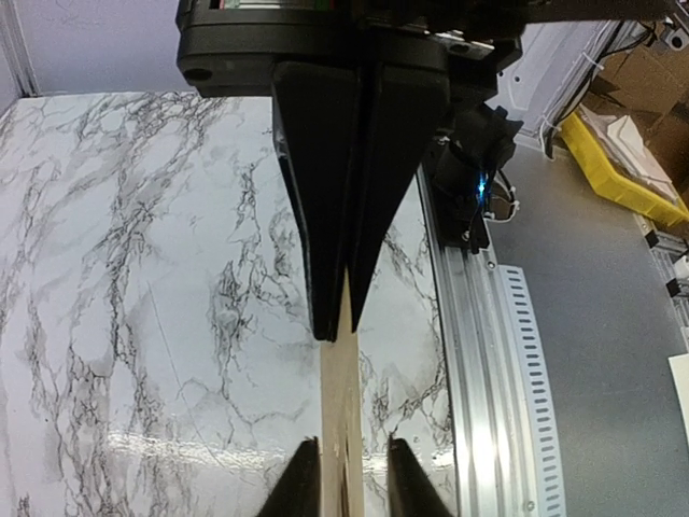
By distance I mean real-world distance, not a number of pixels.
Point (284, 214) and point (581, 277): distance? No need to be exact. 0.41 metres
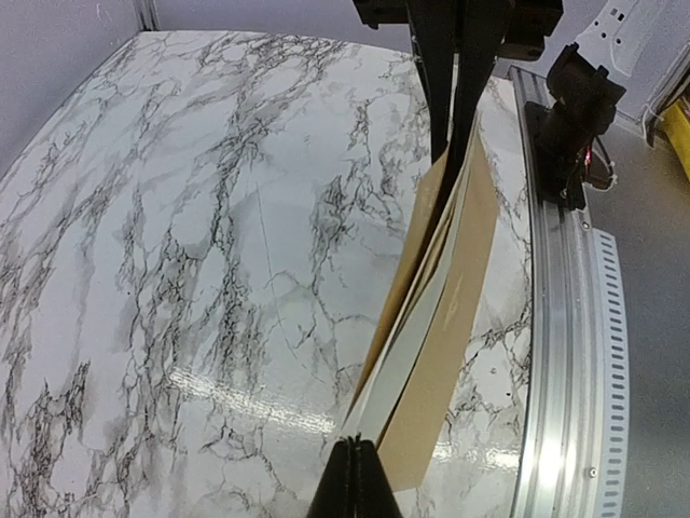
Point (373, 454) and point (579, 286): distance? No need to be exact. 0.35 metres
